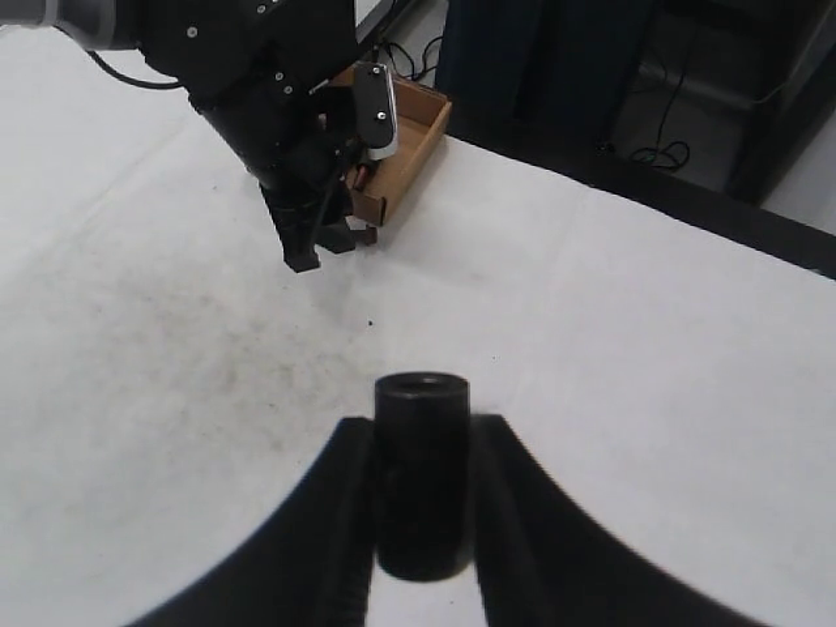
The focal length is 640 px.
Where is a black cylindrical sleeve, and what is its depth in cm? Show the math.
Location: (419, 490)
Opposite edges: (420, 372), (424, 581)
Span in pixels = √((424 - 420)² + (581 - 372)²) = 209 px
Actual span ≈ 3.6 cm
Depth = focal length · actual span / span in pixels = 640 · 3.6 / 209 = 11.0 cm
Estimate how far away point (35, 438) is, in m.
0.467
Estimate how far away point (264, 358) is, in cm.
51.7
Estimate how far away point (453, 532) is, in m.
0.109
